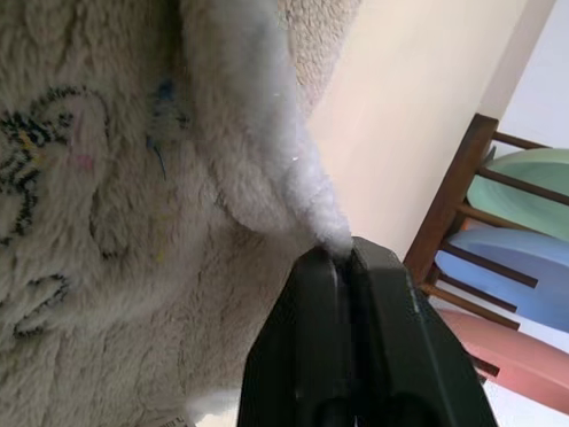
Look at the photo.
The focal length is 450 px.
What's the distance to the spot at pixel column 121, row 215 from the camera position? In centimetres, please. 7.2
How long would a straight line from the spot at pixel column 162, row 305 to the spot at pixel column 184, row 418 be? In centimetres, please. 3.5
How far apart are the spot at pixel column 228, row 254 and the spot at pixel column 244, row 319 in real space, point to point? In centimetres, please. 2.2
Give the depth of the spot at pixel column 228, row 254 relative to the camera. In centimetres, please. 9.5
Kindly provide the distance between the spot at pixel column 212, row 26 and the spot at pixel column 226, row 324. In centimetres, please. 6.7
